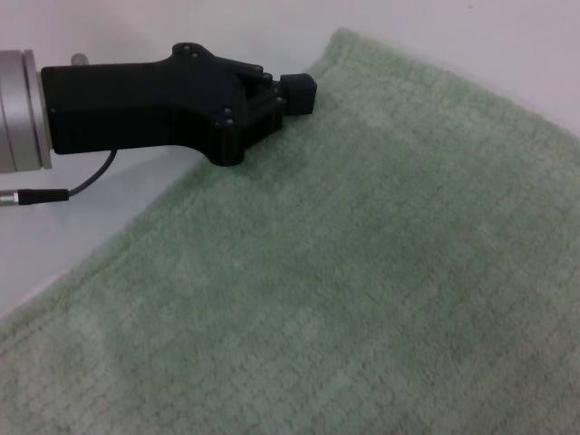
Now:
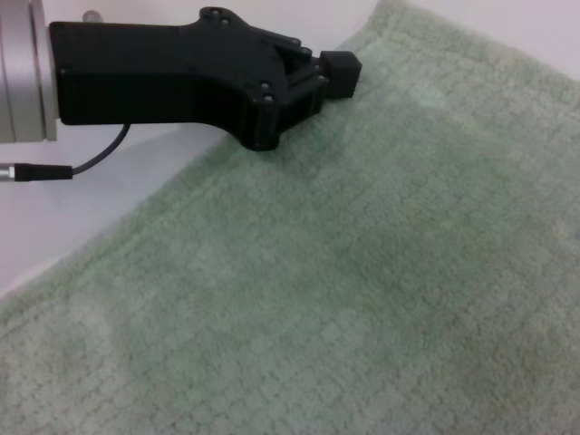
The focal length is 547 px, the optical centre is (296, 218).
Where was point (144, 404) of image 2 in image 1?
[133, 397]
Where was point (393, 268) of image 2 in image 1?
[344, 270]
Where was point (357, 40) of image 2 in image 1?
[316, 69]
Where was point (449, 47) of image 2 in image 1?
[393, 72]
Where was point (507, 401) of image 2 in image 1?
[435, 378]
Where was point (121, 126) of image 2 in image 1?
[109, 151]
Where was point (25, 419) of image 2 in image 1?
[33, 415]
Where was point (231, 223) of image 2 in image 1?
[206, 237]
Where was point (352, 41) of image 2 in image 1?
[312, 70]
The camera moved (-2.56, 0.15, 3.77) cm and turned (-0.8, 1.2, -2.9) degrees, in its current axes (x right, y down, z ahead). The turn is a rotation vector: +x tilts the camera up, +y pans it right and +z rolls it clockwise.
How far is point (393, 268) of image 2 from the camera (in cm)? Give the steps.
Match in image 1: (344, 270)
Lens distortion: small
Corrected for the turn = (344, 270) rotated by (0.8, -1.2, 2.9) degrees = (330, 264)
Parallax in x = 330 - 393 = -63 px
Pixels from centre = 330 - 296 = 34 px
Depth = (focal length * move right - pixels from centre * move ahead) / parallax = (547 * (-2.56) - 34 * 3.77) / (-63) = (-1400.32 - 128.18) / (-63) = -1528.5 / (-63) = 24.3 cm
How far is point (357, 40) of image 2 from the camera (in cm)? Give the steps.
Match in image 1: (316, 69)
Lens distortion: small
Corrected for the turn = (316, 69) rotated by (0.8, -1.2, 2.9) degrees = (312, 62)
Parallax in x = 312 - 357 = -45 px
Pixels from centre = 312 - 296 = 16 px
Depth = (focal length * move right - pixels from centre * move ahead) / parallax = (547 * (-2.56) - 16 * 3.77) / (-45) = (-1400.32 - 60.32) / (-45) = -1460.64 / (-45) = 32.5 cm
